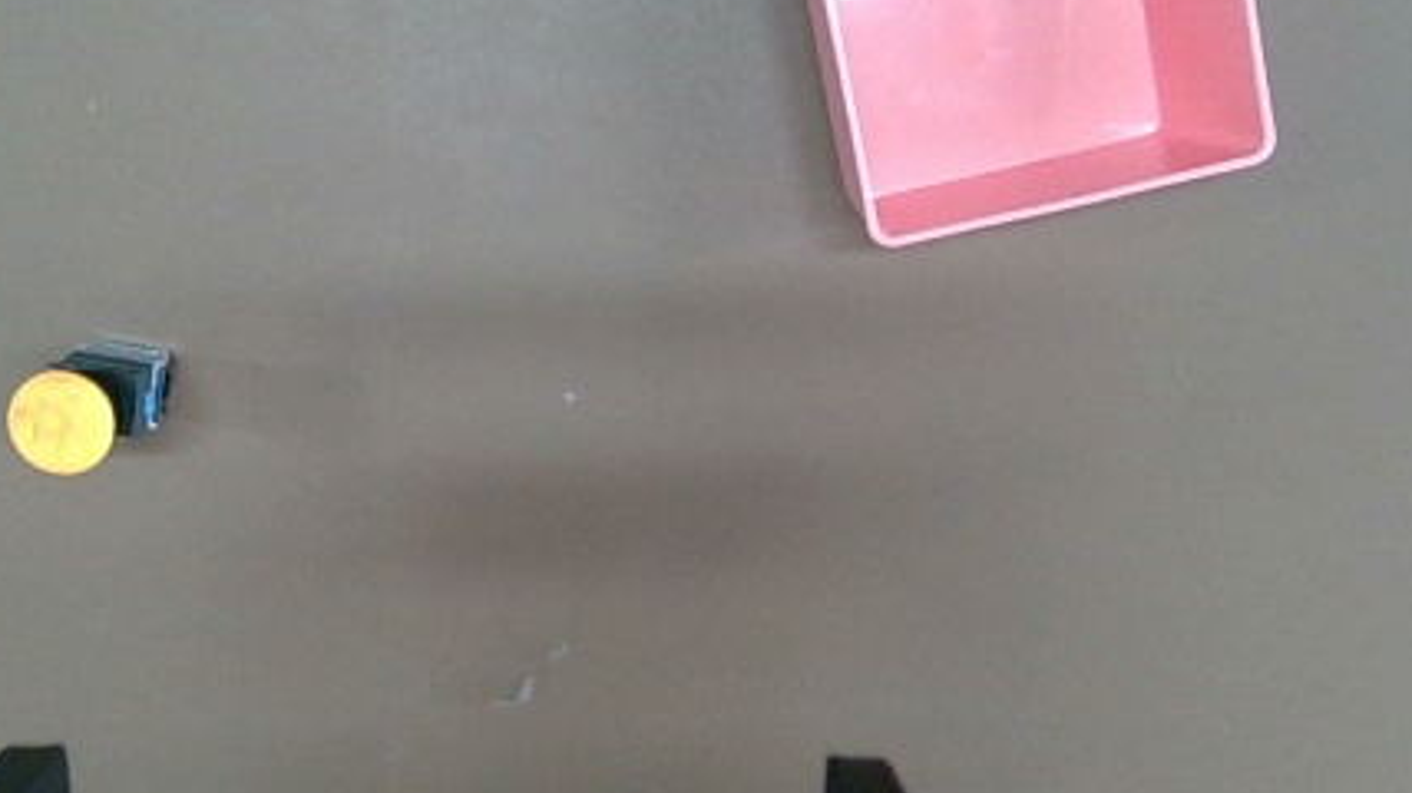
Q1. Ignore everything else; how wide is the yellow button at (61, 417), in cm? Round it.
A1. About 4cm across.

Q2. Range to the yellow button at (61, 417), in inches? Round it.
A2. Estimated at 18in.

